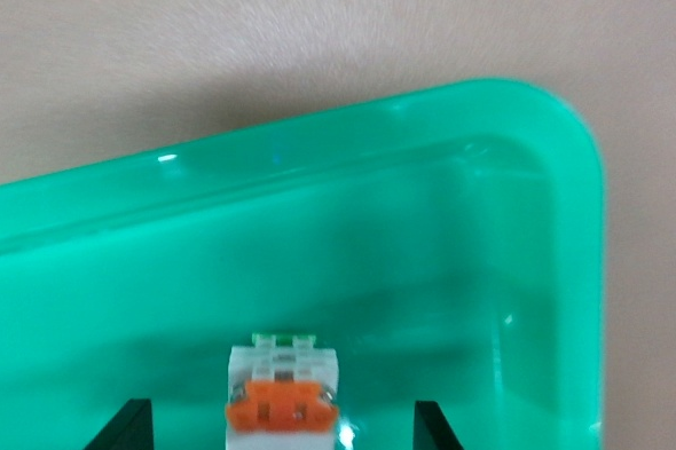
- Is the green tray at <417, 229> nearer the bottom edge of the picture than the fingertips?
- No.
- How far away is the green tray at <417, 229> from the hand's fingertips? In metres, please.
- The gap is 0.083 metres.
